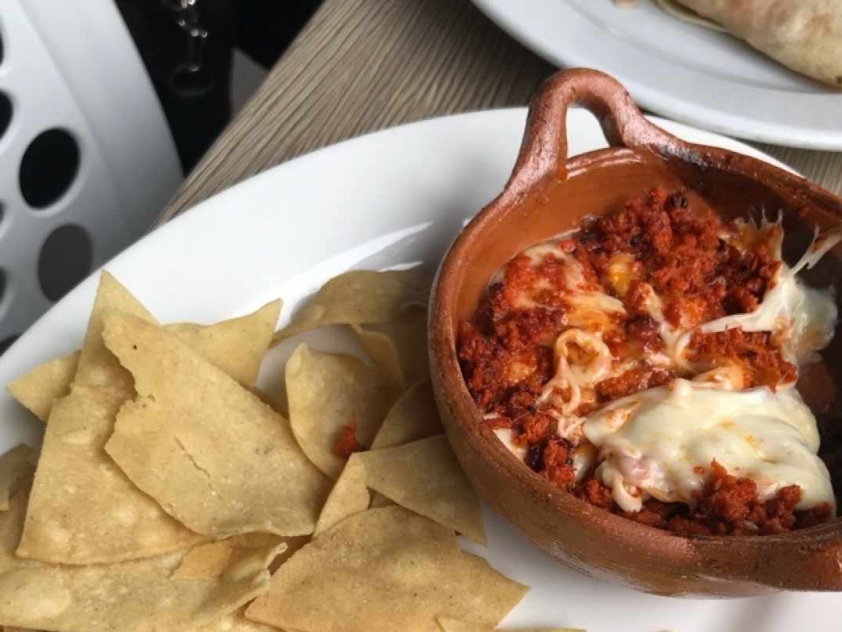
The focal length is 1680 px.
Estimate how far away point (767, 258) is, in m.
0.445
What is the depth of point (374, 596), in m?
0.423
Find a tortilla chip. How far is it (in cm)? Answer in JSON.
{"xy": [94, 590], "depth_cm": 42.1}
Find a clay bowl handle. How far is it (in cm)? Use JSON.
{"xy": [554, 131], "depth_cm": 44.0}
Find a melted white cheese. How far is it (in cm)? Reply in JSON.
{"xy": [703, 437], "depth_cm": 41.1}
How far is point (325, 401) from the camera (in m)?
0.452
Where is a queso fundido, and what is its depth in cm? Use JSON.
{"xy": [661, 369], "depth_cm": 43.4}
